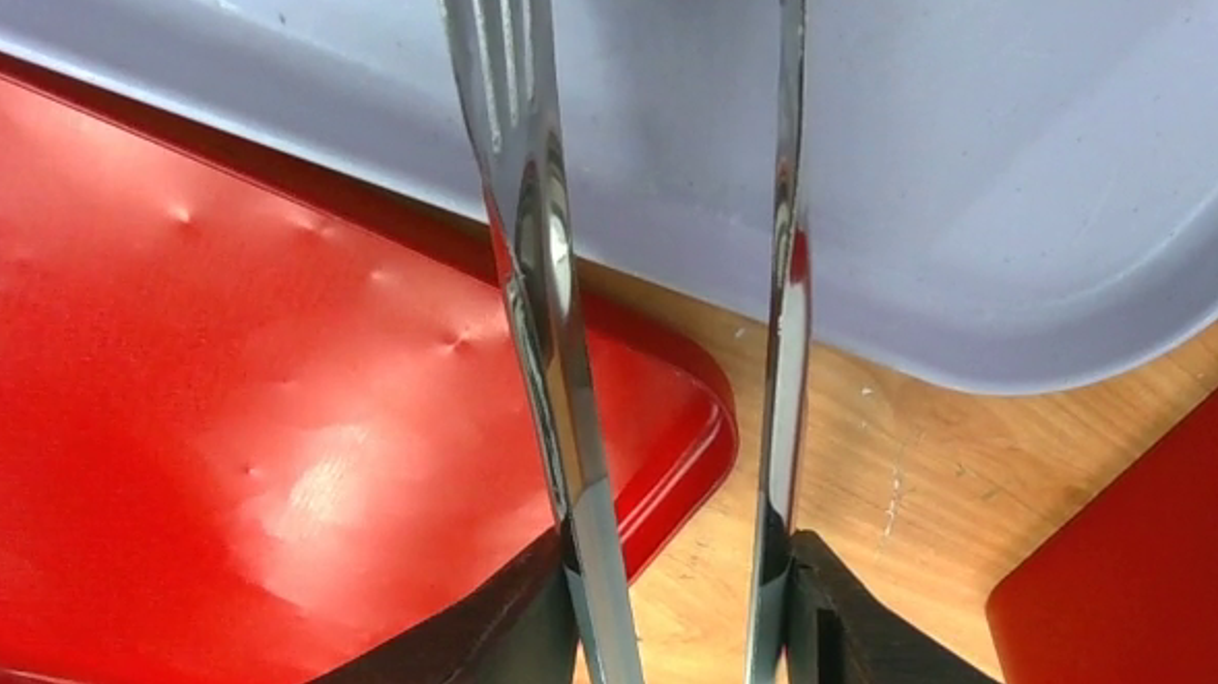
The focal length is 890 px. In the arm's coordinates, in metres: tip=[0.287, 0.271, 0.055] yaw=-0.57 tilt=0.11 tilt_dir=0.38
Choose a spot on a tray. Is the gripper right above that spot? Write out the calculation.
Tray: pixel (199, 472)
Spot straight below the gripper: (676, 420)
Error right in the picture ≈ -0.094 m
Error up in the picture ≈ -0.009 m
Picture right, in the arm's axes = (cos(yaw), sin(yaw)) = (cos(-0.57), sin(-0.57)) = (0.842, -0.540)
Picture up, in the arm's axes = (-sin(yaw), cos(yaw)) = (0.540, 0.842)
Move = error right × picture right + error up × picture up = -0.094 × (0.842, -0.540) + (-0.009) × (0.540, 0.842) = (-0.084, 0.043) m
Goal = tip + move = (0.287, 0.271) + (-0.084, 0.043) = (0.203, 0.314) m
Length of the move = √((-0.084)² + 0.043²) = 0.094 m
Lined up (within 0.02 m)? 0.094 ≥ 0.02, so no
